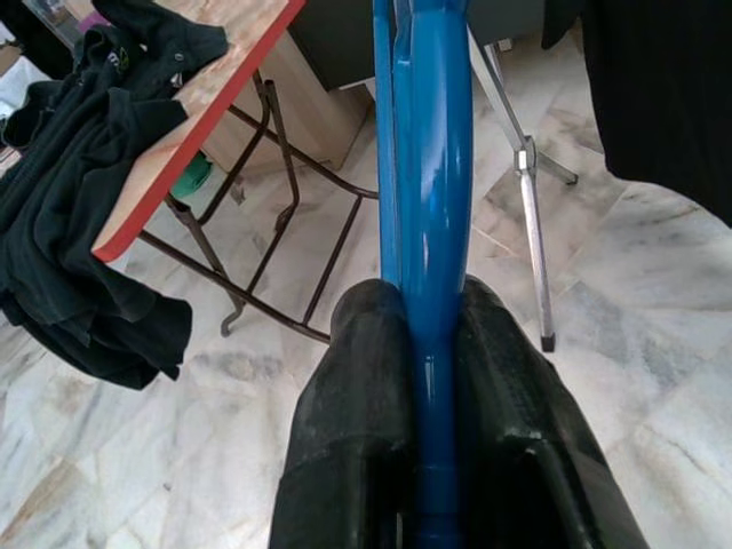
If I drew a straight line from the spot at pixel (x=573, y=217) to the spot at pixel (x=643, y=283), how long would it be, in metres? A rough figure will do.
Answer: 0.23 m.
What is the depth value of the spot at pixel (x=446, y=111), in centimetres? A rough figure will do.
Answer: 7 cm.
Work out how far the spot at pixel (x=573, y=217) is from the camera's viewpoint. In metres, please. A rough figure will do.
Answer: 1.06 m.
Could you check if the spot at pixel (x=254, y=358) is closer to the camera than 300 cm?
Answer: Yes.
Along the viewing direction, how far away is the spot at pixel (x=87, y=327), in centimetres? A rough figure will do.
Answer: 55 cm.
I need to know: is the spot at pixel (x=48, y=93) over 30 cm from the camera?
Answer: Yes.
